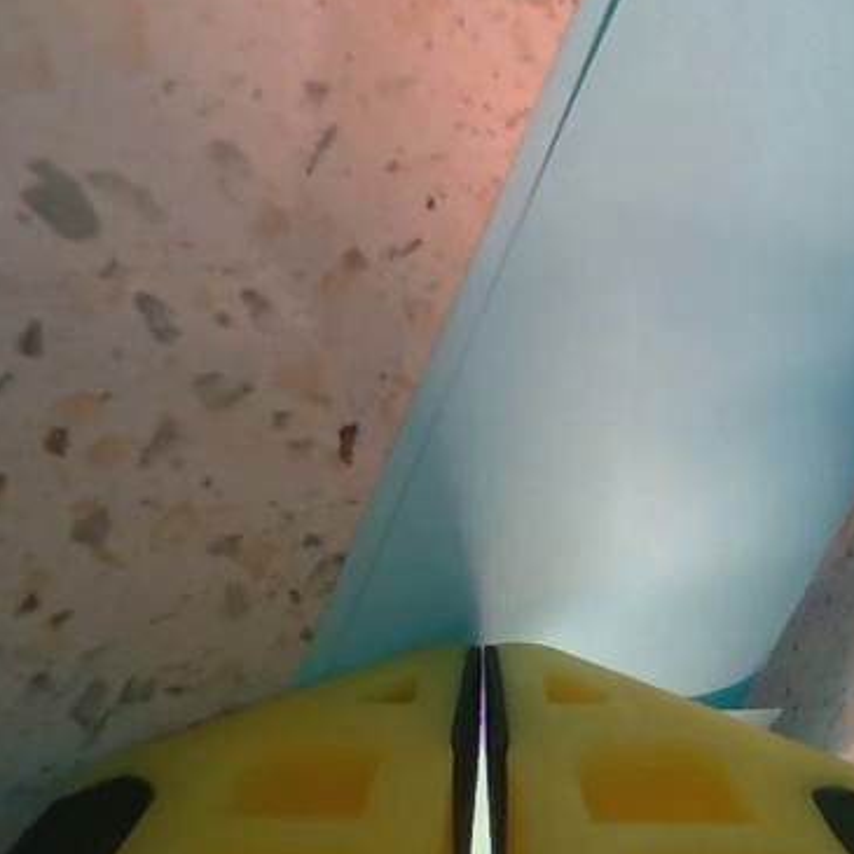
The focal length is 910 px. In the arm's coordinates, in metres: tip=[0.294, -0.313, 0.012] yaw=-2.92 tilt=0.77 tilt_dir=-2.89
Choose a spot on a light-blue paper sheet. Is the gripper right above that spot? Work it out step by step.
Light-blue paper sheet: pixel (799, 92)
Going straight down, the gripper lands at: (467, 673)
Gap right in the picture ~ 0.048 m
Gap up in the picture ~ 0.054 m
Picture right, in the arm's axes = (cos(yaw), sin(yaw)) = (cos(-2.92), sin(-2.92)) = (-0.976, -0.220)
Picture up, in the arm's axes = (-sin(yaw), cos(yaw)) = (0.220, -0.976)
Move = gap right * picture right + gap up * picture up = 0.048 * (-0.976, -0.220) + 0.054 * (0.220, -0.976) = (-0.035, -0.063) m
Goal = tip + move = (0.294, -0.313) + (-0.035, -0.063) = (0.259, -0.376) m
Length of the move = sqrt((-0.035)**2 + (-0.063)**2) = 0.072 m
Lined up (within 0.02 m)? 0.072 >= 0.02, so no
